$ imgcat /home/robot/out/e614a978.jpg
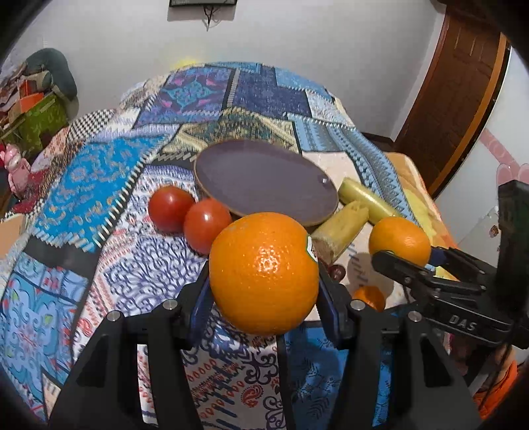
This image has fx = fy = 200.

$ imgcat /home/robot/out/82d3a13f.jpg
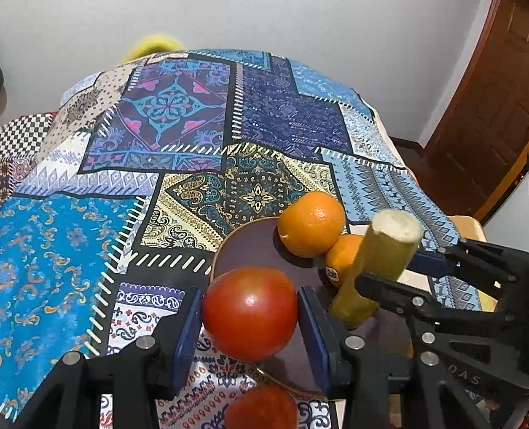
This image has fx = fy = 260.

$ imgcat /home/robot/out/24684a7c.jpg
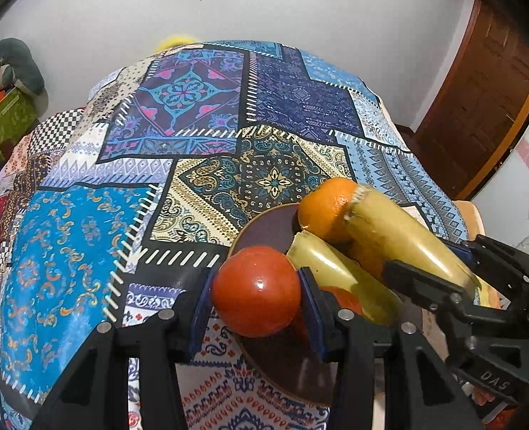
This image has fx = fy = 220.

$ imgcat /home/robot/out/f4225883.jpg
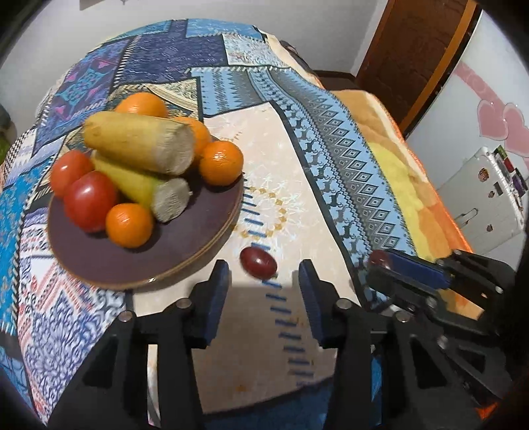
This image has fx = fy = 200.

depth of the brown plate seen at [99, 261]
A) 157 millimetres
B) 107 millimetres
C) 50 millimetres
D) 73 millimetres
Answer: B
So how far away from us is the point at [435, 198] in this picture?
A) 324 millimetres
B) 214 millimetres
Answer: B
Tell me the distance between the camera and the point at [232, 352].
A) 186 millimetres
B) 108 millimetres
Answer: B
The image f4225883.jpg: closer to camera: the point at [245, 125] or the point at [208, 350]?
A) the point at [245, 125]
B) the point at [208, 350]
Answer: B
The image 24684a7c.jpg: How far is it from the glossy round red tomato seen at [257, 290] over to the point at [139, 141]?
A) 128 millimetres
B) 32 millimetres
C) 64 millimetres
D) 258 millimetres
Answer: D
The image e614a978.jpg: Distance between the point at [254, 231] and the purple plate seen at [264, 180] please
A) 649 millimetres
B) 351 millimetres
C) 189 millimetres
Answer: C
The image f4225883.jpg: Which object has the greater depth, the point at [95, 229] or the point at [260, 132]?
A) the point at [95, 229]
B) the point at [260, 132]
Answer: B
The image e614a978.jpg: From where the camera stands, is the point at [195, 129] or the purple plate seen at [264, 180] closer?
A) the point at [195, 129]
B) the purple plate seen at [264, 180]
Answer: B
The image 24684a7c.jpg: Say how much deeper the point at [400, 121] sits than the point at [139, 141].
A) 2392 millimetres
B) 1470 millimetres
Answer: B
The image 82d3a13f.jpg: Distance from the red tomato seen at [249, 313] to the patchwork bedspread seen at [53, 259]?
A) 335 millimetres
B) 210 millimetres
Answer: B
